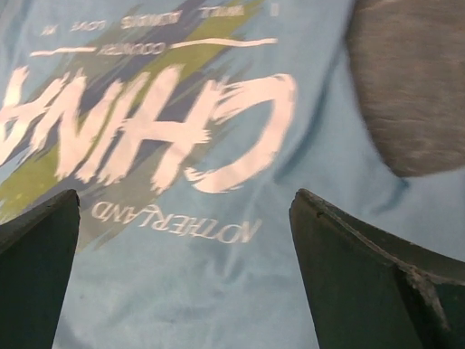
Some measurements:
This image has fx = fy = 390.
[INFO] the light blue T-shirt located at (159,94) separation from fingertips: 8 inches
